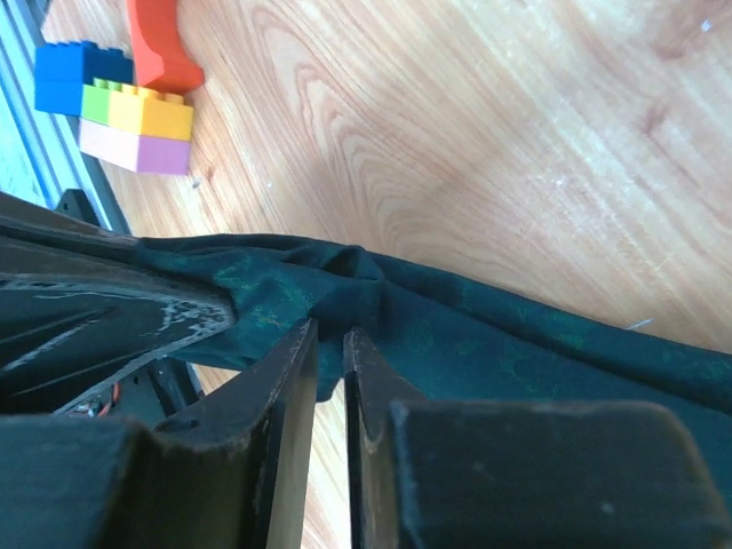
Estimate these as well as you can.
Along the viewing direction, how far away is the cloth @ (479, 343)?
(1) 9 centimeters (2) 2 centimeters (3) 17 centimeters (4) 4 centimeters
(3)

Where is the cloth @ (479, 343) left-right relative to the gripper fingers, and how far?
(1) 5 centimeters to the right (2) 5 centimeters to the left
(1)

